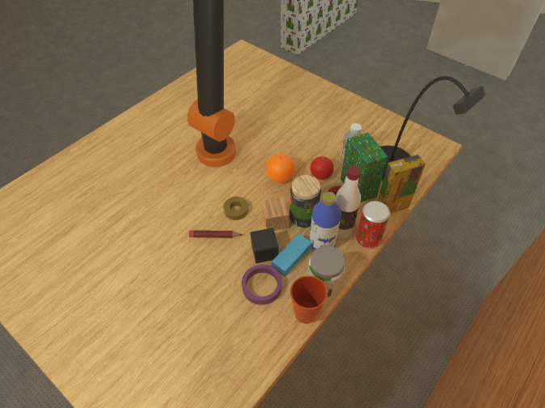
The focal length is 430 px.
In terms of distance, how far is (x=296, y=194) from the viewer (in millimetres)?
1055

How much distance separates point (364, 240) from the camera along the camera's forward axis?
1084mm

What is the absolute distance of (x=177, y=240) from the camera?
1131mm

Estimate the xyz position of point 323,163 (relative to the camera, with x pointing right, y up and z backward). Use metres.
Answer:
(0.143, 0.115, -1.210)

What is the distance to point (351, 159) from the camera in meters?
1.141

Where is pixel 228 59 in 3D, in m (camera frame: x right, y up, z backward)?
(-0.166, 0.547, -1.632)

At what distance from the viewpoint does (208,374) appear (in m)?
0.919

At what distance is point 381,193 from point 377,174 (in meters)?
0.053

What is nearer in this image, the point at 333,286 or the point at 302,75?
the point at 333,286

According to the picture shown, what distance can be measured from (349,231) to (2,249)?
2.926 feet

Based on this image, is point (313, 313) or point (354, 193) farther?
point (354, 193)

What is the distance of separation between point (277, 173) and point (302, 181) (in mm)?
140

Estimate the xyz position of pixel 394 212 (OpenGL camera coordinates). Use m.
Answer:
(0.336, -0.024, -1.177)

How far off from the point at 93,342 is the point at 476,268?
4.965ft

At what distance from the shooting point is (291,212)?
1126 millimetres

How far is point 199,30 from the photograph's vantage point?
1.010 meters

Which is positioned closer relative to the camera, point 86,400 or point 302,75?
point 86,400

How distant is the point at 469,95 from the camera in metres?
0.965

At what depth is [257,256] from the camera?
1.057 m

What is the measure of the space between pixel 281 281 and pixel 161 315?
28.6 cm

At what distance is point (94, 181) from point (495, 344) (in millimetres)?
1126
